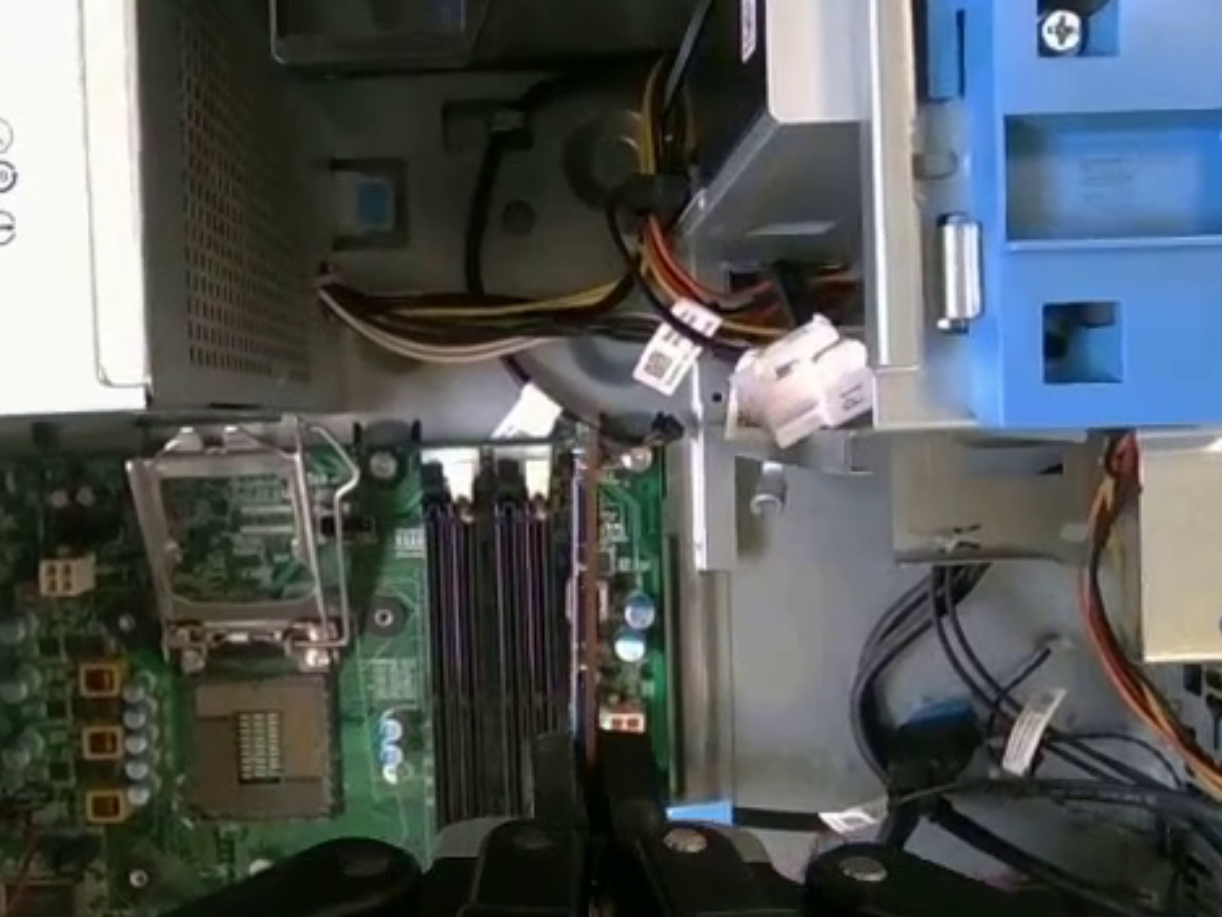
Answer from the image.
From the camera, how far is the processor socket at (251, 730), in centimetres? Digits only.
29.7

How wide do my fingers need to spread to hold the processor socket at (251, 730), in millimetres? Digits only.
41

